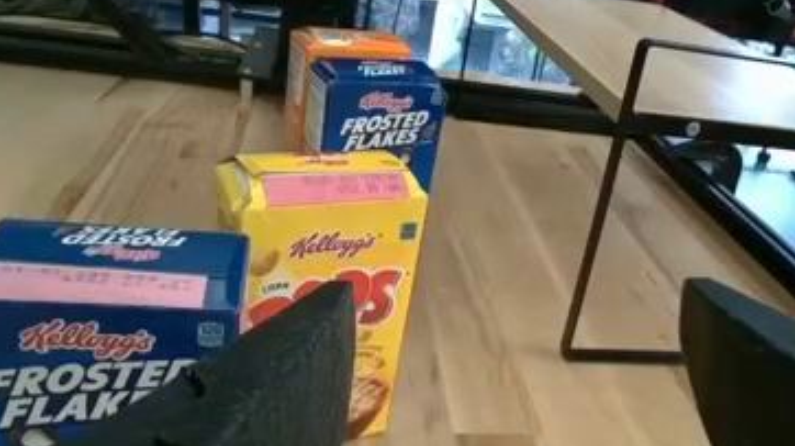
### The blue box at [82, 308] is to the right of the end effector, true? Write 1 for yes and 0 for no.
0

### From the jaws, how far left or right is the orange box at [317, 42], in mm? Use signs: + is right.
-99

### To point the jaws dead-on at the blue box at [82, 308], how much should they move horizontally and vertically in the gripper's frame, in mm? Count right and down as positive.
[-106, 36]

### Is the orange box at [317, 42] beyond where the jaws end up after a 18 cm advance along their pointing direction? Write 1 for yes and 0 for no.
1

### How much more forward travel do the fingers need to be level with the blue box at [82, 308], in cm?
6.0

